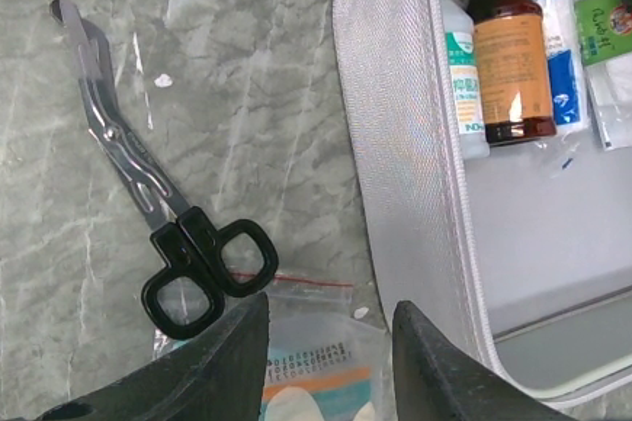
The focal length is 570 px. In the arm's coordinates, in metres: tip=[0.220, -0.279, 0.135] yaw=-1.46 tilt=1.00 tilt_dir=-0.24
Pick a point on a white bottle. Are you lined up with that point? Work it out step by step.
White bottle: at (459, 25)
Going straight down, the gripper lands at: (218, 288)
Gap right in the image ≈ 0.086 m
Gap up in the image ≈ 0.114 m
Image right, in the arm's axes = (cos(yaw), sin(yaw)) = (cos(-1.46), sin(-1.46)) = (0.111, -0.994)
Image up, in the arm's axes = (-sin(yaw), cos(yaw)) = (0.994, 0.111)
Move = gap right × image right + gap up × image up = 0.086 × (0.111, -0.994) + 0.114 × (0.994, 0.111) = (0.123, -0.073) m
Target = tip + move = (0.220, -0.279) + (0.123, -0.073) = (0.343, -0.352) m
Distance to move = √(0.123² + (-0.073)²) = 0.143 m
Lined up (within 0.02 m)? 0.143 ≥ 0.02, so no
